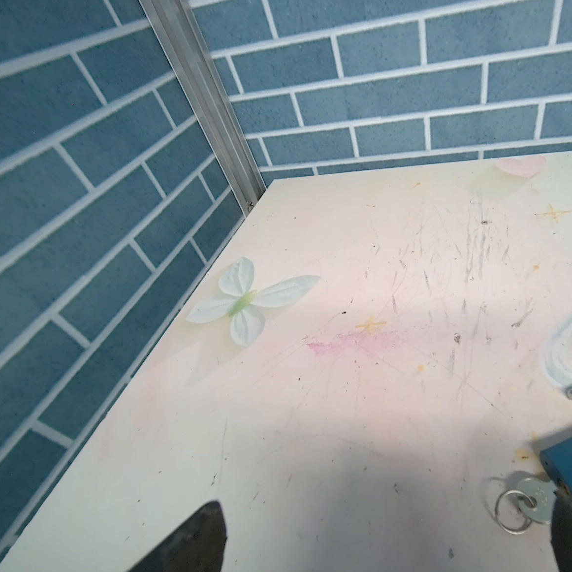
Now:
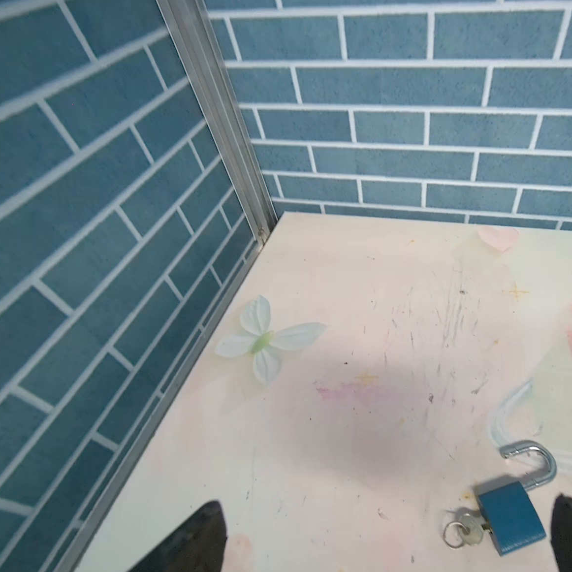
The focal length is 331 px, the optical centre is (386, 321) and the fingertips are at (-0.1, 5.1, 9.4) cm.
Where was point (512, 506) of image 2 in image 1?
out of view
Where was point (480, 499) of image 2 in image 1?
[545, 457]
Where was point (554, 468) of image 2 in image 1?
out of view
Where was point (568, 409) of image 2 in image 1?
out of view
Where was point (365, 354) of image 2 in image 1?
[367, 300]
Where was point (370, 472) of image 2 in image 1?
[380, 436]
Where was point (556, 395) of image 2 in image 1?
out of view
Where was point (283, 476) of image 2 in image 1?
[263, 451]
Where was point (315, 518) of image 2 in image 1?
[304, 503]
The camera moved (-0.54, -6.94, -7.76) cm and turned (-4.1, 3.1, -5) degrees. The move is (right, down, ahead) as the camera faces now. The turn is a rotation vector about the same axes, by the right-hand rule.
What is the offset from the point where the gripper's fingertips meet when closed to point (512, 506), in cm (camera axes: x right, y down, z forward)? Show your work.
Match in image 1: out of view, so can't triangulate
Estimated depth: about 24.2 cm
Right of the camera: about 9.3 cm
Down from the camera: about 12.6 cm
From the fingertips = (right, down, depth) - fingertips = (9.3, 12.6, 24.2) - (-0.1, 5.1, 9.4) = (9.4, 7.5, 14.8) cm
Between the fingers? no
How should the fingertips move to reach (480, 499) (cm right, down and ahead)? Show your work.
Match in image 1: (545, 457)
Lens distortion: small, but non-square pixels can throw off triangulation
Estimated depth: about 24.9 cm
Right of the camera: about 7.1 cm
Down from the camera: about 12.5 cm
From the fingertips = (right, down, depth) - fingertips = (7.1, 12.5, 24.9) - (-0.1, 5.1, 9.4) = (7.2, 7.4, 15.5) cm
Between the fingers? no
